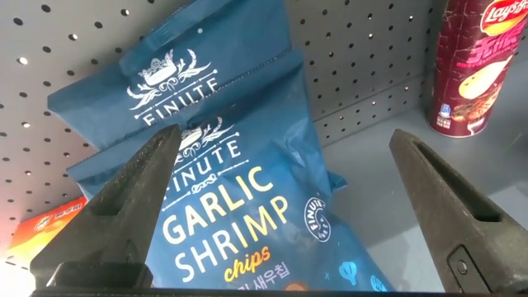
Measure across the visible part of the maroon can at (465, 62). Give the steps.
Real size ≈ 7.1 cm
Endpoints: (436, 55), (506, 72)
Size in pixels = √((506 − 436)² + (72 − 55)²) = 72 px
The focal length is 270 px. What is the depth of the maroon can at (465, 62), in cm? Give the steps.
Distance from the camera = focal length × real size / size in pixels = 270 × 7.1 / 72 = 26.6 cm
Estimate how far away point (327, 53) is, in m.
0.299
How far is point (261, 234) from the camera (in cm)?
17.9
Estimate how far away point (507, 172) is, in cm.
30.6
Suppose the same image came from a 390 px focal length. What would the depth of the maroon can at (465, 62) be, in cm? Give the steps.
Distance from the camera = focal length × real size / size in pixels = 390 × 7.1 / 72 = 38.5 cm
